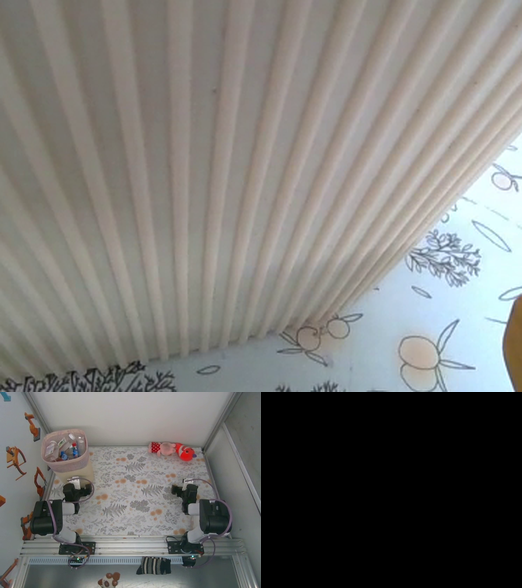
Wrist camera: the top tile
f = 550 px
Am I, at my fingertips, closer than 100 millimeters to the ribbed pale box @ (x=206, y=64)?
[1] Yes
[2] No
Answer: 1
